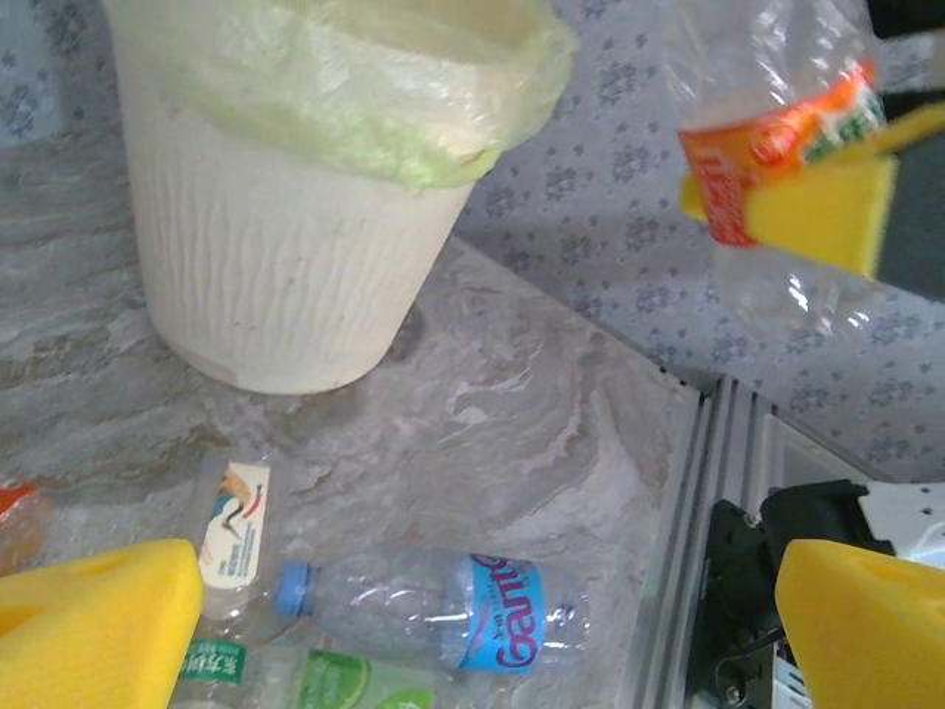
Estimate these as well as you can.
**Coming at the orange-filled bottle near (24, 505) from the side opposite the gripper: is that from the right or left in the image?**
left

**If someone wants to set a spoon beside the blue-capped bottle near (418, 606) on the same side as the gripper, which side, right or left, in the camera's view should they use?**
right

**Should I tell a person facing the camera to turn to their right from the blue-capped bottle near (418, 606) to find the orange-filled bottle near (24, 505)?**
yes

